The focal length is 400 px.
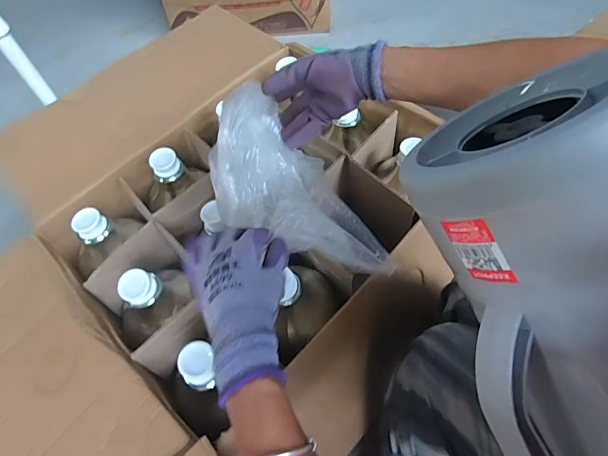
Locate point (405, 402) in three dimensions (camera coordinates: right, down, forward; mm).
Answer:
(105, 181, 416)

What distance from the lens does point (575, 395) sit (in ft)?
0.86

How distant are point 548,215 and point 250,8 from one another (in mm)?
1427

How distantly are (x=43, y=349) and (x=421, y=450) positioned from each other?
0.48 meters

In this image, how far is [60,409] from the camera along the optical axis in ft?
1.58

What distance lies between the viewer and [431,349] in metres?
0.38

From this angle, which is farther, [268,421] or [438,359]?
[438,359]

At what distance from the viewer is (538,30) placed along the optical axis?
1.72m

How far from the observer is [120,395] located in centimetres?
47.1

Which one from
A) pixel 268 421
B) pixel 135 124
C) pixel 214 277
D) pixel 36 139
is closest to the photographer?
pixel 268 421

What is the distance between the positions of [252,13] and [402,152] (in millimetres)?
1040

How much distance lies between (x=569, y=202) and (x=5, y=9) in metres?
2.40

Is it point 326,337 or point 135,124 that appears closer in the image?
point 326,337

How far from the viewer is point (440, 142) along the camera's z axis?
0.940 ft

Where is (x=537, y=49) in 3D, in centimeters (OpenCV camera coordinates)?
(20.6, -15.8, 35.6)

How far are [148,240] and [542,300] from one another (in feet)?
1.78

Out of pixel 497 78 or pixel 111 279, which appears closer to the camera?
pixel 497 78

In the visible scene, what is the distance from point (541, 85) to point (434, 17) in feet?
5.27

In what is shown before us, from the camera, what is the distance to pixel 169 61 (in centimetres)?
78.5

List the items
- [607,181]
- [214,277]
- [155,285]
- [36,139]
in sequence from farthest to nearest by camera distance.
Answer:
1. [36,139]
2. [155,285]
3. [214,277]
4. [607,181]

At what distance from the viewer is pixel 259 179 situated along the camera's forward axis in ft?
1.58

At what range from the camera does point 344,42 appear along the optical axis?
160.5cm

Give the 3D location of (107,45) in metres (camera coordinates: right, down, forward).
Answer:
(-0.814, -0.754, 1.638)
